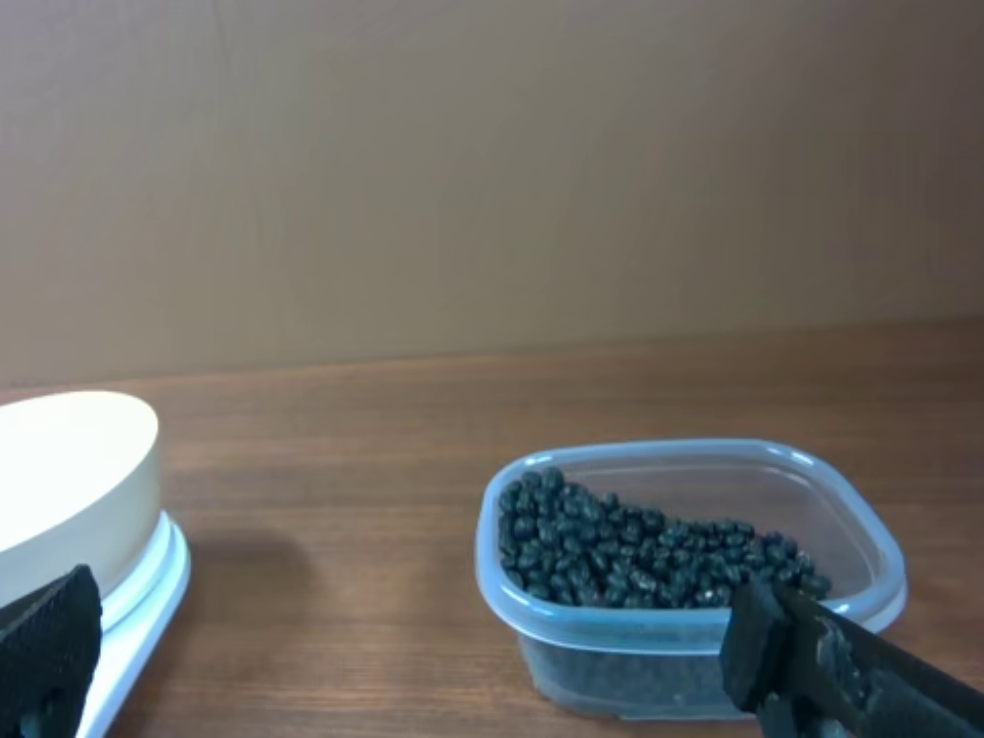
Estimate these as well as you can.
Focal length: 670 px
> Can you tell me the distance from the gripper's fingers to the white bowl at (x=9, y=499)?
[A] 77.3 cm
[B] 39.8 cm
B
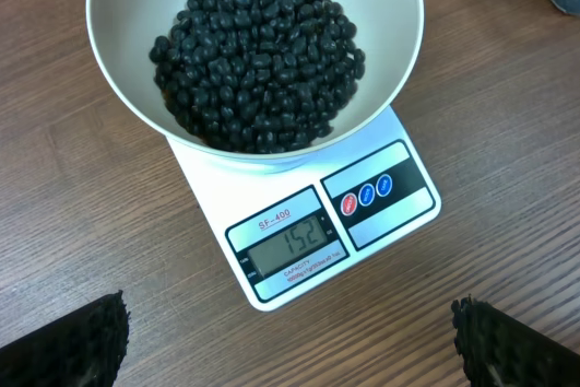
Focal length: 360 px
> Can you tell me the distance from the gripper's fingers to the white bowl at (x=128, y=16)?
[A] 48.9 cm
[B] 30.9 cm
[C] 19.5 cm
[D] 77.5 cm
C
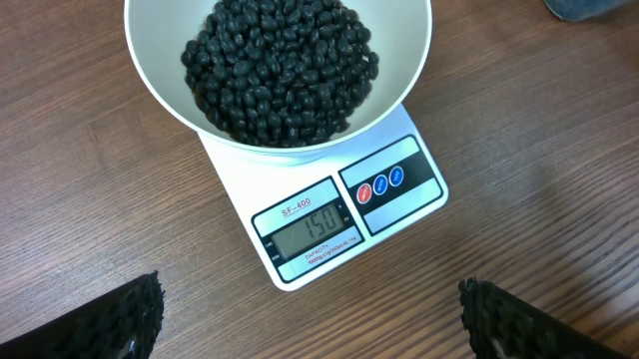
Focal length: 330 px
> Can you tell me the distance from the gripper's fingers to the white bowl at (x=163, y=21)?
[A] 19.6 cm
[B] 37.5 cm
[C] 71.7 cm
A
